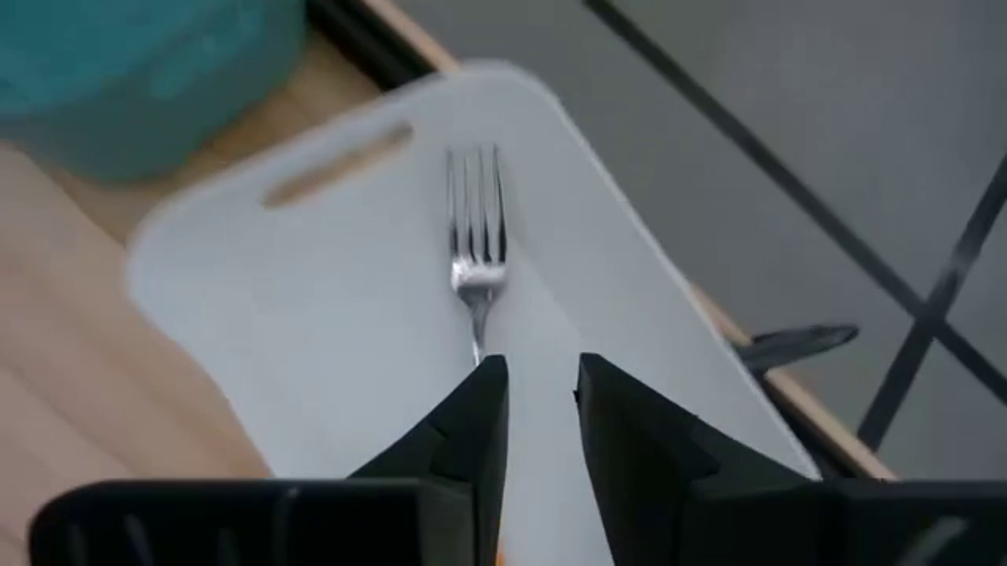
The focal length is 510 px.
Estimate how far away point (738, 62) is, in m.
1.434
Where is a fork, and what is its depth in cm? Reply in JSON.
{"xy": [475, 236], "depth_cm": 21.9}
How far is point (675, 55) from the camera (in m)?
1.380
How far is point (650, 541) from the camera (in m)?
0.071
